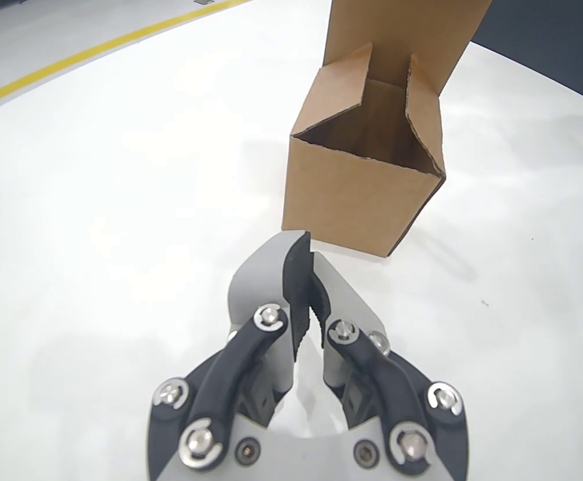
Measured from the camera, the farther of point (446,441) and point (557,387) is point (557,387).
For point (329,111) versus point (309,18), closer to the camera is point (329,111).
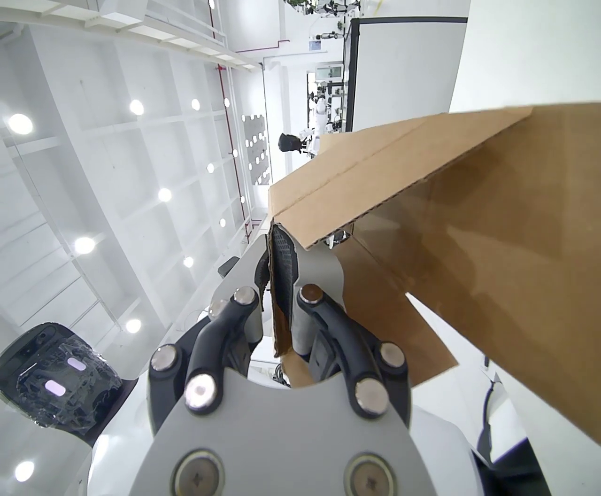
Measured from the camera, the farther of point (90,12) and point (180,104) is point (180,104).
For point (119,281) versus point (434,25), closer to the camera is point (434,25).
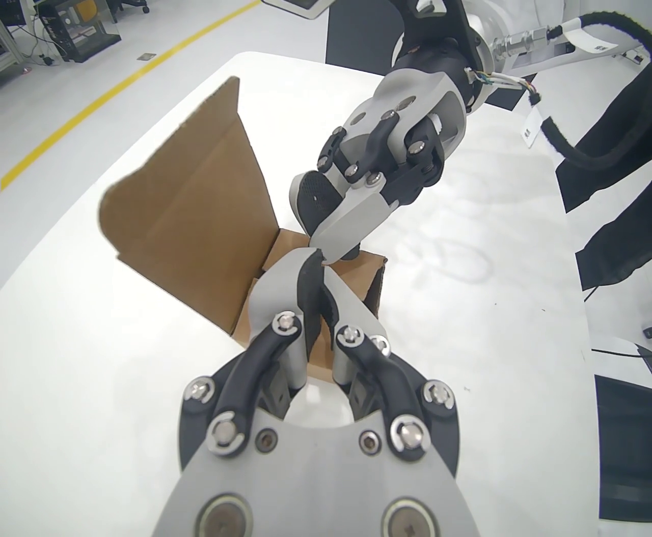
Measured from the camera, the farther of point (158,32) and point (493,302) is point (158,32).
For point (310,38) versus point (288,238), closer to the camera is point (288,238).
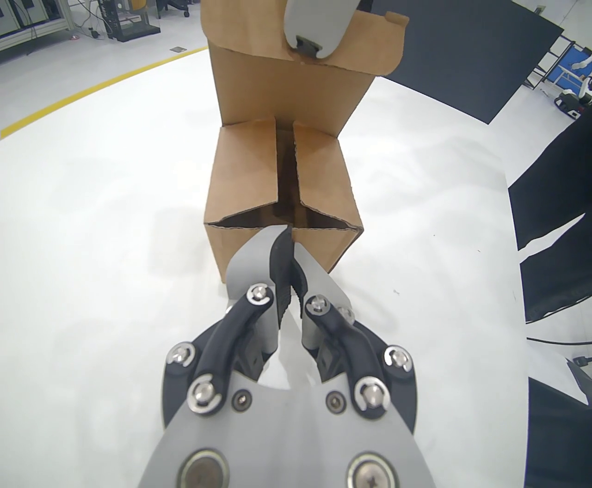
Measured from the camera, the farther of point (326,33) and point (455,71) is point (455,71).
For point (452,406) versus point (133,57), closer to the camera is point (452,406).
